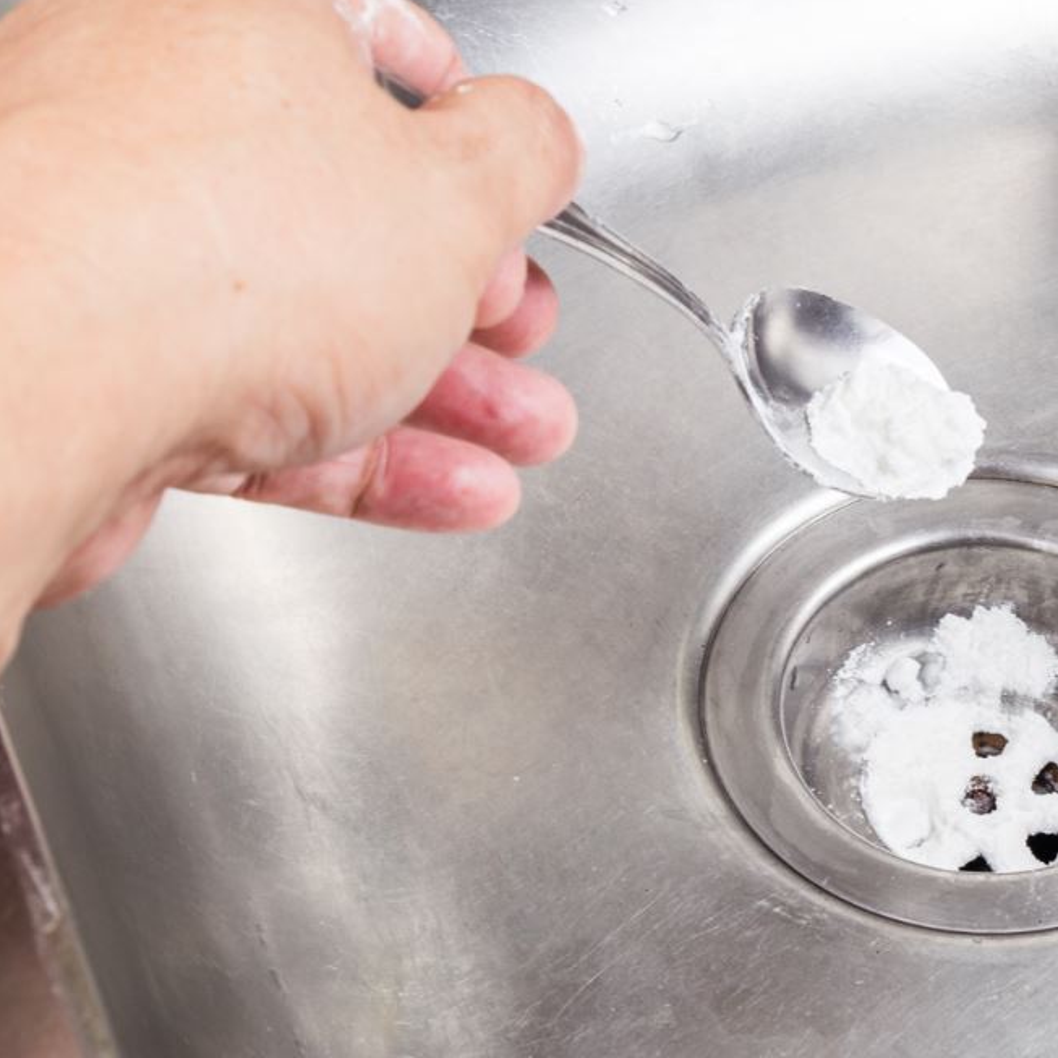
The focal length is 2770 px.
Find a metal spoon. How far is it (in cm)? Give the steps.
Pixel: (757, 332)
Edges: (381, 80), (943, 384)
Size in pixels = sqrt((943 - 381)^2 + (384 - 80)^2) = 639 px
Real size ≈ 11.5 cm
Distance from the camera = focal length * real size / size in pixels = 2770 * 11.5 / 639 = 49.9 cm
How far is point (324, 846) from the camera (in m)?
0.46
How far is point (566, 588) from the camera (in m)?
0.49
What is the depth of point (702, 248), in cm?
54.1
